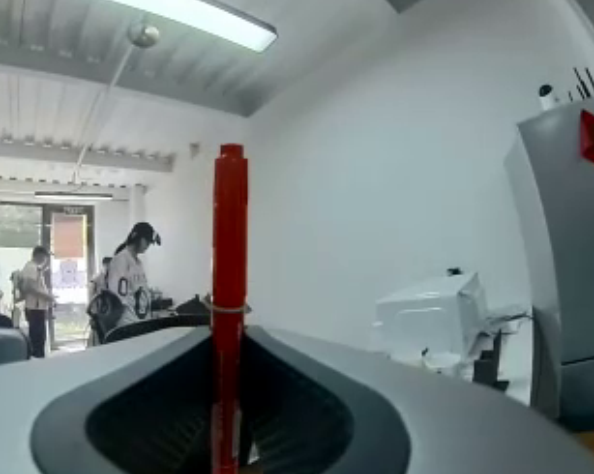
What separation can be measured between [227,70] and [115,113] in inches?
51.24

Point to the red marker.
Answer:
(231, 316)

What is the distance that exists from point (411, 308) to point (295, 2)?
1.941m

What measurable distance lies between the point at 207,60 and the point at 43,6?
4.293 ft

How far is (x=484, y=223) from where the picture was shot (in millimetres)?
1513

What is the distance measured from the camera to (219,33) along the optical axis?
1313mm

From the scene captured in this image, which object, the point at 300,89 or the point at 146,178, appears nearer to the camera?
the point at 300,89

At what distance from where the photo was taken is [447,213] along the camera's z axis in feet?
5.382

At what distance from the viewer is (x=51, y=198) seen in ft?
11.114

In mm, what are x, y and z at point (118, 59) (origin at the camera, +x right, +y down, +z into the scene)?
(-1338, -1369, 1709)

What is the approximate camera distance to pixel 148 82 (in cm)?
200.3

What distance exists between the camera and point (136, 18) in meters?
1.384

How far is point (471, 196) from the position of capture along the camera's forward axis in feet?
5.075

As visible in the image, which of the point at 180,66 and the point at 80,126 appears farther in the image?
the point at 80,126

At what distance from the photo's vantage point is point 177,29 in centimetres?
161.0

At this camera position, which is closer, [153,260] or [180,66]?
[180,66]

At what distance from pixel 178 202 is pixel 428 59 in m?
3.362

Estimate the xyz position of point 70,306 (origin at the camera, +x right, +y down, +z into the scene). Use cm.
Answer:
(-320.5, 115.2, 346.6)
